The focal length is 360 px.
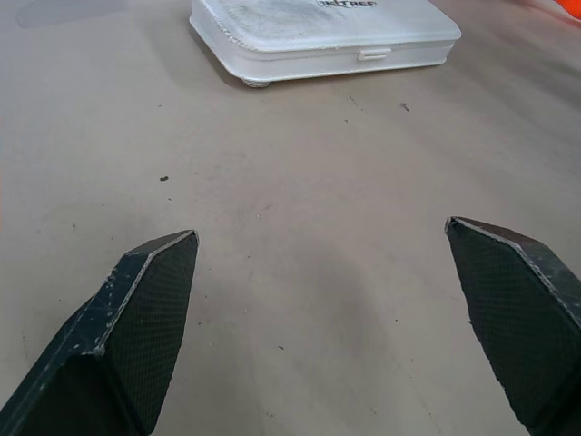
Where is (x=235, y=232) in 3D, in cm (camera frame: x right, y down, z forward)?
(-2.4, 0.6, 15.6)

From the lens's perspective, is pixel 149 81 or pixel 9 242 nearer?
pixel 9 242

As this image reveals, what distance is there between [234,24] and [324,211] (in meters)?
0.120

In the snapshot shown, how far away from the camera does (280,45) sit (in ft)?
0.658

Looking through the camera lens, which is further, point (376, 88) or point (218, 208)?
point (376, 88)

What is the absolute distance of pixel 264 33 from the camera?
0.662 feet

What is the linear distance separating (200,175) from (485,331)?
0.442 feet

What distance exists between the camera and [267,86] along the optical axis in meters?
0.233

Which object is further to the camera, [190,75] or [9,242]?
[190,75]

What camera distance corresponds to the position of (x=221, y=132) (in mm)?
196

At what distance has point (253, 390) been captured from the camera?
0.120 m

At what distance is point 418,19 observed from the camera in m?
0.258

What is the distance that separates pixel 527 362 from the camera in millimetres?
67

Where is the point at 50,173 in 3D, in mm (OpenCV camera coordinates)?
(-106, -20, 157)

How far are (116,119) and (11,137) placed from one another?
0.047 meters

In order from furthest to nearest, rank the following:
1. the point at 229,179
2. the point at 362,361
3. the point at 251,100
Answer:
the point at 251,100 → the point at 229,179 → the point at 362,361

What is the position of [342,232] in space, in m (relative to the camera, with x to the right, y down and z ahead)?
(0.024, 0.006, 0.168)

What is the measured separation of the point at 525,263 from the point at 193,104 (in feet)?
0.617

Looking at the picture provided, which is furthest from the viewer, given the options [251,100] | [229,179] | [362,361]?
[251,100]

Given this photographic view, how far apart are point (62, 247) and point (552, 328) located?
153mm

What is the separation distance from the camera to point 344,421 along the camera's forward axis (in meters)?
0.121

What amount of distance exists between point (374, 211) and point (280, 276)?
6.4 cm

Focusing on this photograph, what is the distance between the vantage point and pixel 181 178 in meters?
0.169
